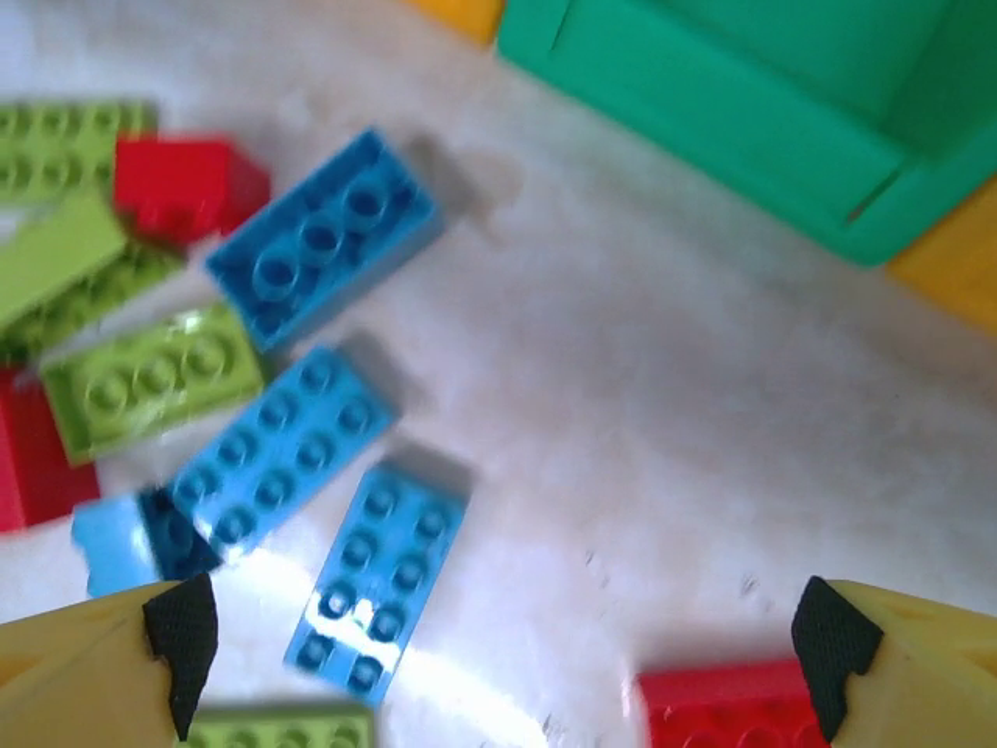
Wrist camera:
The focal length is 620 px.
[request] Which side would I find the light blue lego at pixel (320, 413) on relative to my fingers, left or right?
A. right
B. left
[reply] B. left
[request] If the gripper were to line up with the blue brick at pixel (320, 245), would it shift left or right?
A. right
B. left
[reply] B. left
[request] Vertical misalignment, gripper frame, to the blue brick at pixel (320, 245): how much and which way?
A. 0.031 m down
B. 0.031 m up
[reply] B. 0.031 m up
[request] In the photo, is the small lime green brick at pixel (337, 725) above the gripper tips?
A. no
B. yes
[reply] A. no
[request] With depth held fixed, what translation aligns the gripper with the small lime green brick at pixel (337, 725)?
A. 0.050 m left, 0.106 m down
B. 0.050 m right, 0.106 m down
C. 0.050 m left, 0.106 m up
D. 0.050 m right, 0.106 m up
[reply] A. 0.050 m left, 0.106 m down
